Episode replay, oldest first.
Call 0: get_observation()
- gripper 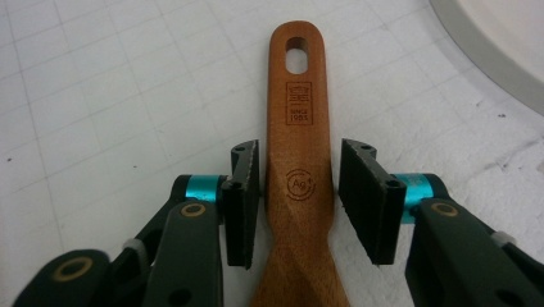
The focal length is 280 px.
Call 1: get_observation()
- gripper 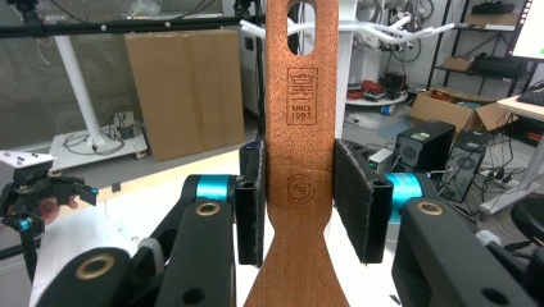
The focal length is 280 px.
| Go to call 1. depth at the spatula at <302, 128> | 10 centimetres |
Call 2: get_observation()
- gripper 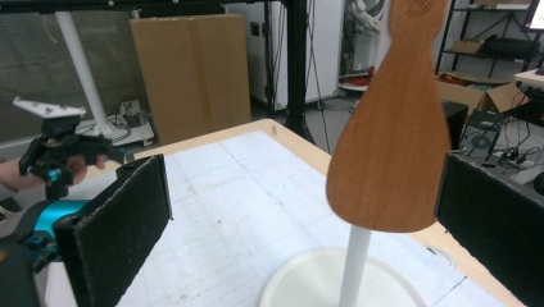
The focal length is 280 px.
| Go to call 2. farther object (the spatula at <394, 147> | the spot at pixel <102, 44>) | the spot at pixel <102, 44> |
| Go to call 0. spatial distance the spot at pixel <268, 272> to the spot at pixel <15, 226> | 10 centimetres |
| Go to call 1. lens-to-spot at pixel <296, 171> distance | 10 centimetres |
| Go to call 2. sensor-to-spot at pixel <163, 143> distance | 208 centimetres |
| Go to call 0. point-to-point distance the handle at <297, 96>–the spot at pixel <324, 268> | 6 centimetres |
